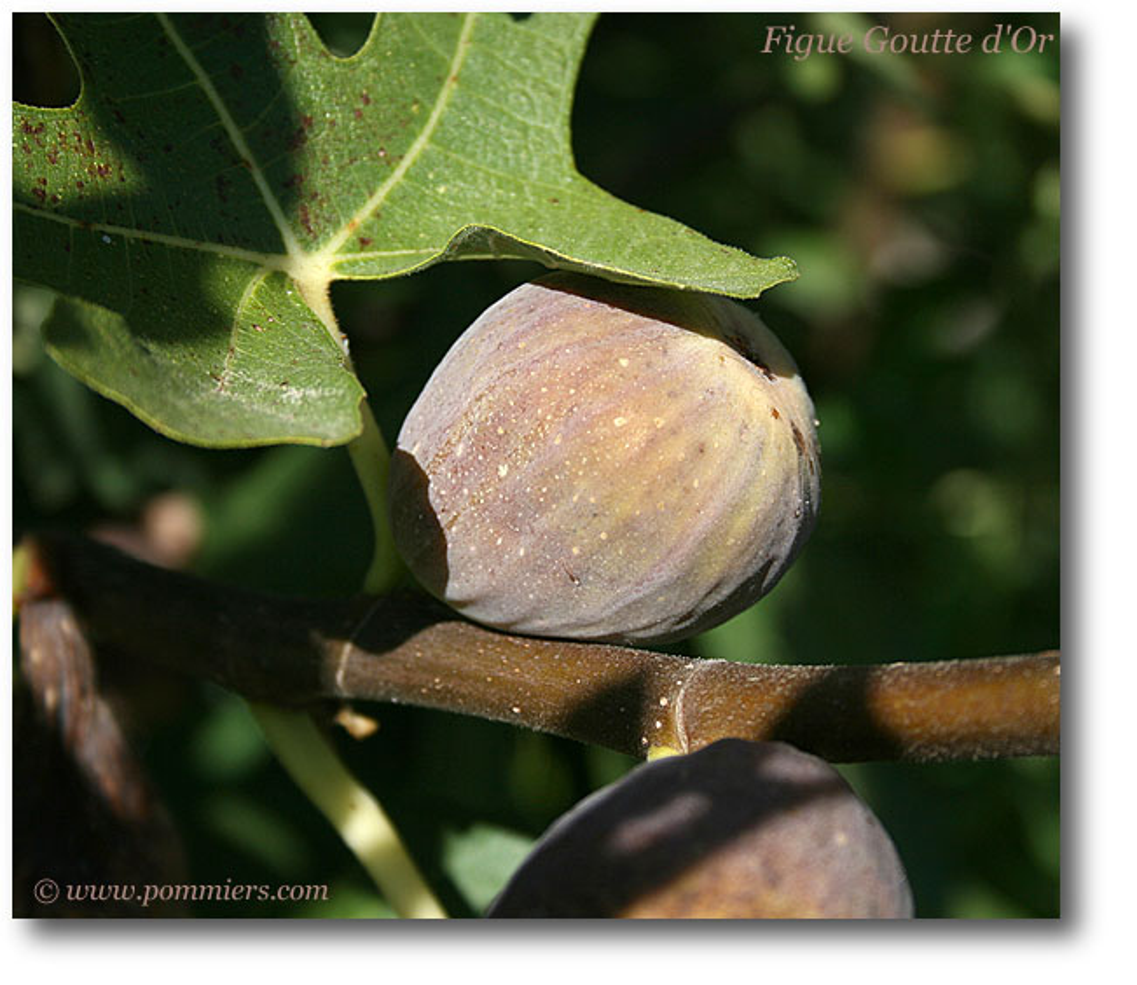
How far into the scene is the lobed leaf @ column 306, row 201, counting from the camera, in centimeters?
27.6 cm

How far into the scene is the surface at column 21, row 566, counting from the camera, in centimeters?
29.7 cm

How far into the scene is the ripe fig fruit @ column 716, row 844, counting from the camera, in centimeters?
21.7 cm

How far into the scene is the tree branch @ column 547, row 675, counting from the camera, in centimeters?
24.8 cm

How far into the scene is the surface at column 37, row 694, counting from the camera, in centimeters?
29.9 cm

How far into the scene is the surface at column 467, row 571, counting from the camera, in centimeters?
24.8 cm

